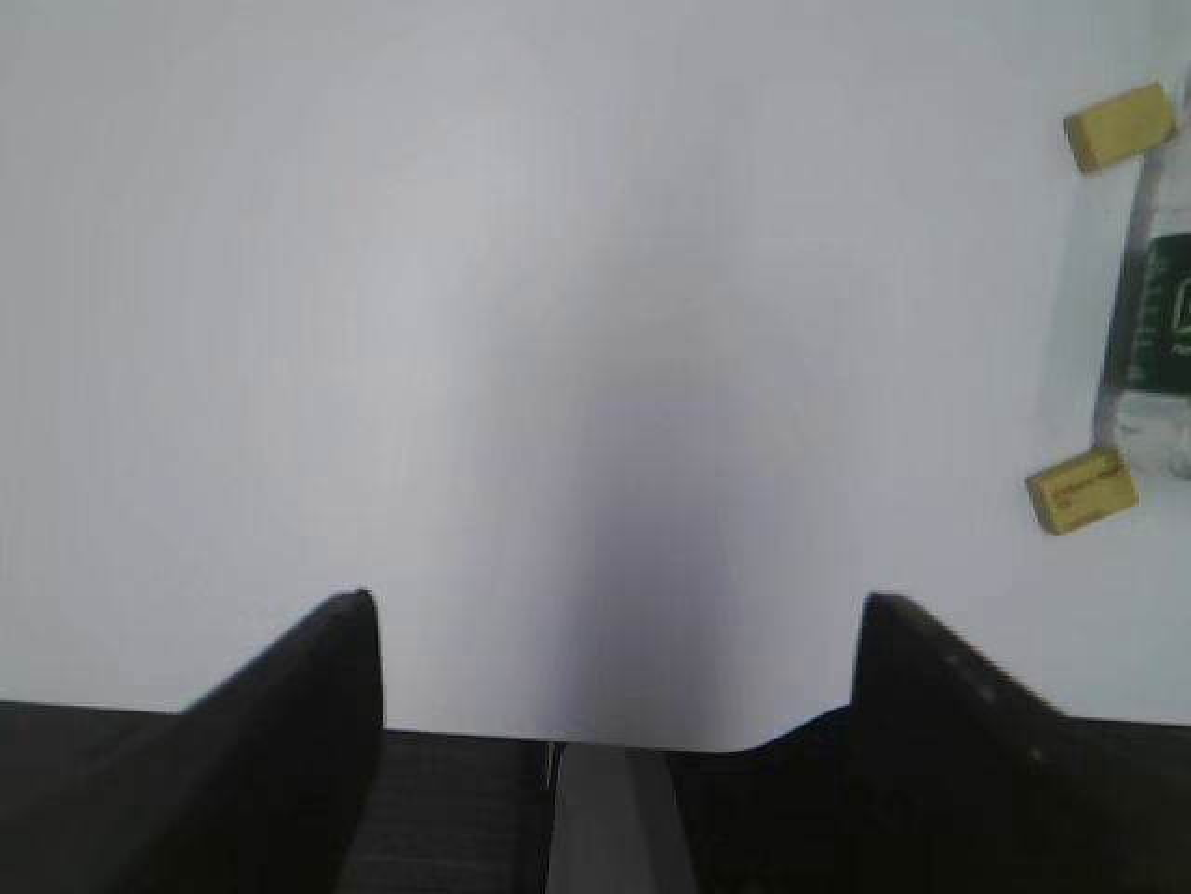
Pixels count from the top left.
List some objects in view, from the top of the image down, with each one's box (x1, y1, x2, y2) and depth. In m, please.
- small yellow wooden block: [1064, 82, 1176, 173], 0.316 m
- clear plastic bottle: [1113, 88, 1191, 477], 0.309 m
- small yellow wooden block: [1027, 447, 1139, 535], 0.328 m

